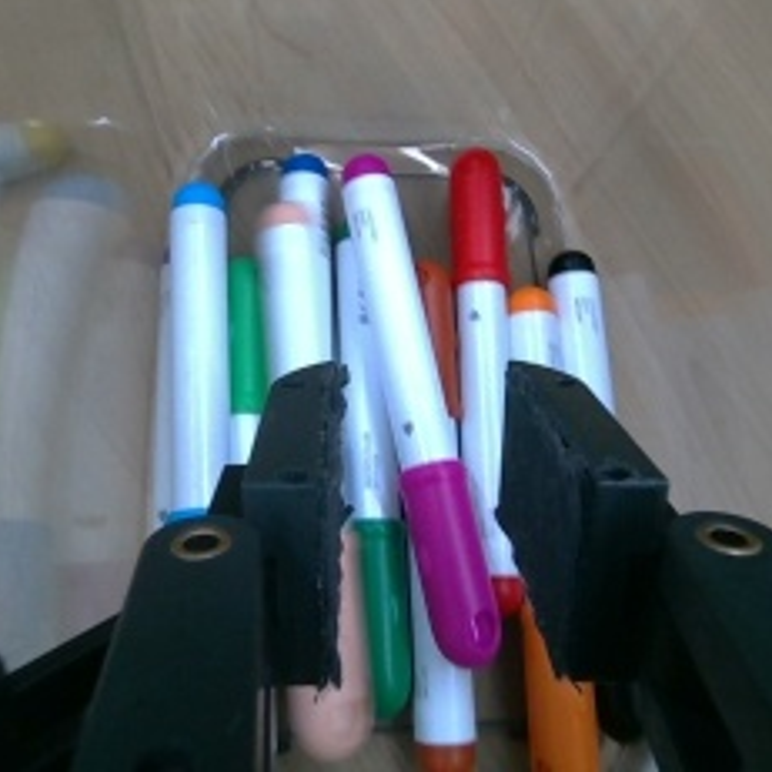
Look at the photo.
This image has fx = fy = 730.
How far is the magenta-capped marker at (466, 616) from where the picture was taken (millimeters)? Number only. 168
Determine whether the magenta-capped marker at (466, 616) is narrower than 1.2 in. Yes
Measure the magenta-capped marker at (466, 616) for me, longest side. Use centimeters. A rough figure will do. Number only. 5
